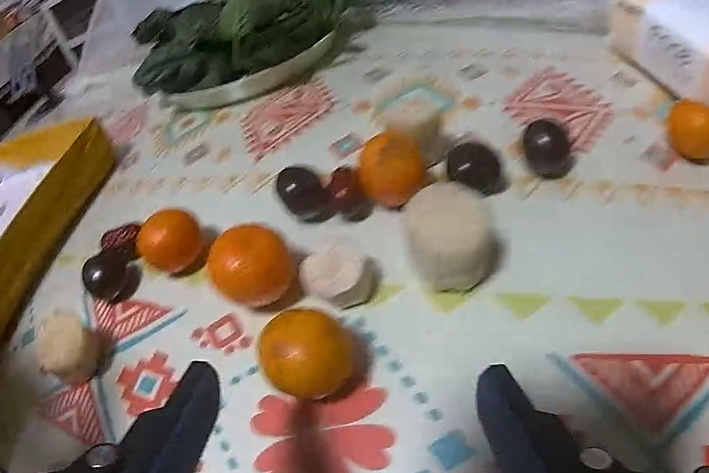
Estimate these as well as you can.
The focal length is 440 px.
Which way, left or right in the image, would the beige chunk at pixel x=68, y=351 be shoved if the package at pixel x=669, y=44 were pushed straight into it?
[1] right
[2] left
2
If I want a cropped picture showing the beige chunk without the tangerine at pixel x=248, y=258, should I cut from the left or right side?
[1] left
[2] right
2
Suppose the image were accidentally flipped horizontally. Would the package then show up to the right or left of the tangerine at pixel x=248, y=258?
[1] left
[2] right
1
